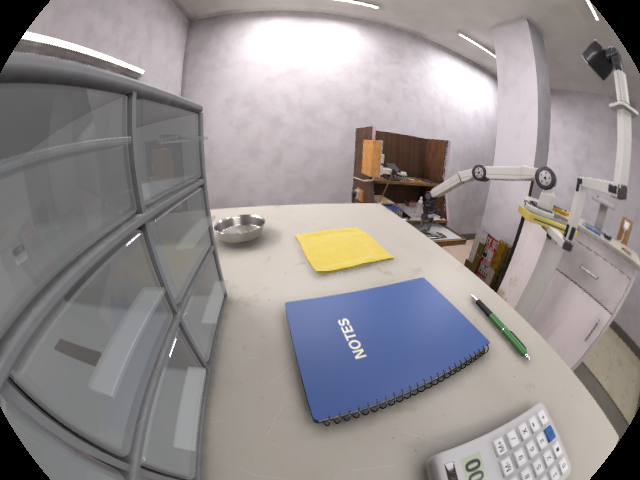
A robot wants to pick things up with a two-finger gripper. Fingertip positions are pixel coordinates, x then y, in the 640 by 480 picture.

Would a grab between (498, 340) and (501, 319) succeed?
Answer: No

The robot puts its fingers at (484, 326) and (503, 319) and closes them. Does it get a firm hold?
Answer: Yes

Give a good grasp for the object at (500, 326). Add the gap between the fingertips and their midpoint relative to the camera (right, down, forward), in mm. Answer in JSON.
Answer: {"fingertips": [[489, 333], [509, 324]], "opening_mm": 49, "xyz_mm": [240, 119, 202]}

